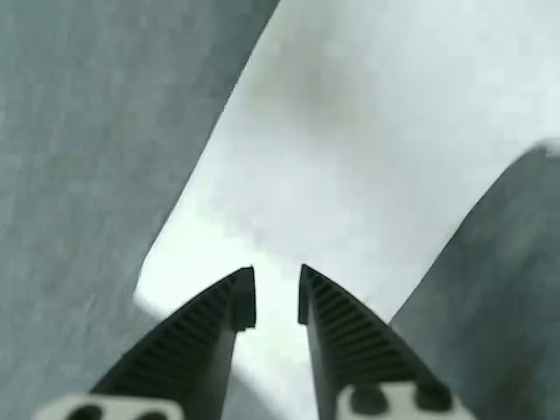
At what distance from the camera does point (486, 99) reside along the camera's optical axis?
0.205m

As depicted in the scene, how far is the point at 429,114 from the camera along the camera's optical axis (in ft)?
0.694

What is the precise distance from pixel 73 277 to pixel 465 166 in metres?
0.257

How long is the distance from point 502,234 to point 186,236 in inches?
7.16

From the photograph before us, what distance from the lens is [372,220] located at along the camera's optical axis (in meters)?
0.225

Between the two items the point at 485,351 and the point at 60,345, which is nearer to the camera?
the point at 485,351

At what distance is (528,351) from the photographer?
8.46 inches

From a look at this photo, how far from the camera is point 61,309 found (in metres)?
0.277

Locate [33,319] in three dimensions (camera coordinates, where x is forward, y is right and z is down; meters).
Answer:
(0.283, -0.175, 0.078)

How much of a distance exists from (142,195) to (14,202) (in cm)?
9.8

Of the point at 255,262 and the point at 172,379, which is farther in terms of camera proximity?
the point at 255,262

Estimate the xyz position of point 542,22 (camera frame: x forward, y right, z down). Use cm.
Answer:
(19.5, 13.1, -9.4)

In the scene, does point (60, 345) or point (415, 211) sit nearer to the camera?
point (415, 211)

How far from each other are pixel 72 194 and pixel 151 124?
75 millimetres

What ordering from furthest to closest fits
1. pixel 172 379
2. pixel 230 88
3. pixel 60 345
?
pixel 60 345 → pixel 230 88 → pixel 172 379

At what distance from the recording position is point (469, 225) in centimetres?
21.4

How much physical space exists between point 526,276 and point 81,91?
284 mm

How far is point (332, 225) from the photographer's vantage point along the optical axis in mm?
230

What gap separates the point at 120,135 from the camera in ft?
0.827

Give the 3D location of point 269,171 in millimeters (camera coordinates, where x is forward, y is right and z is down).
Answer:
(234, -6, -23)

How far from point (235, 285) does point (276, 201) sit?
0.391 ft

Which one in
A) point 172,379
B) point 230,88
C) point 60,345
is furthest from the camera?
point 60,345

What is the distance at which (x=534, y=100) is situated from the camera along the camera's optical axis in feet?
0.657
